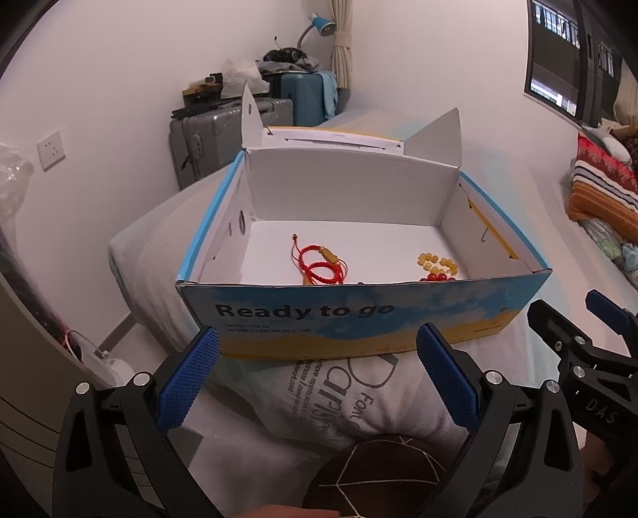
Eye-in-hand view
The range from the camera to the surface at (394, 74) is 98.0 cm.
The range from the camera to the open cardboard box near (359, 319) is 17.5 cm.
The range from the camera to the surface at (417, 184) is 34.8 cm.
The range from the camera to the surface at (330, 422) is 23.5 cm.
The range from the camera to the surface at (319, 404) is 23.0 cm.
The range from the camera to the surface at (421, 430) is 20.3 cm.
